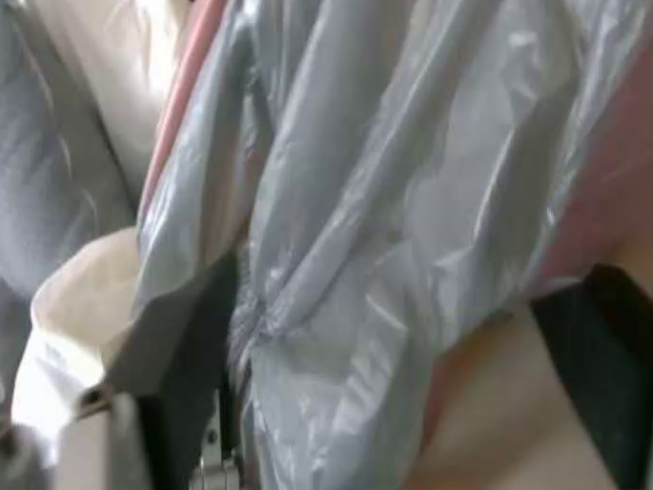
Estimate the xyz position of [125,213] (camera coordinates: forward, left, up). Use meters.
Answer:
(0.659, 0.282, 0.034)

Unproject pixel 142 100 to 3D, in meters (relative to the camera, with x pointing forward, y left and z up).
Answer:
(0.667, 0.263, 0.156)

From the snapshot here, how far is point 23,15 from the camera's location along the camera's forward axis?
60.4cm

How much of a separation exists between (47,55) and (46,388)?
38.9cm

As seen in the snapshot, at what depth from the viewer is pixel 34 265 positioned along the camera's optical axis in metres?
0.634

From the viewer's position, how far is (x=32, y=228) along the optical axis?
613 millimetres

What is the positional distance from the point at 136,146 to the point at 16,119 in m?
0.150

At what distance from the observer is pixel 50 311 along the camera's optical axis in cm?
37.6

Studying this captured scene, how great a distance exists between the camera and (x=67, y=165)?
60.7cm

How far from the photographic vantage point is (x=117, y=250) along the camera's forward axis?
17.09 inches

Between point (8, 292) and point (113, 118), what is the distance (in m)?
0.264

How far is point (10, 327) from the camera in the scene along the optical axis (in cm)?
69.5

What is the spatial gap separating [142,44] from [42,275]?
0.892 ft

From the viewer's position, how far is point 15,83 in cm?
58.9

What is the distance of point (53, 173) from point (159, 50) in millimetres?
188

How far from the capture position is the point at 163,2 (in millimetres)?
650

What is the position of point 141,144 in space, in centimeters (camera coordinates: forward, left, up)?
(68.7, 27.1, 11.1)
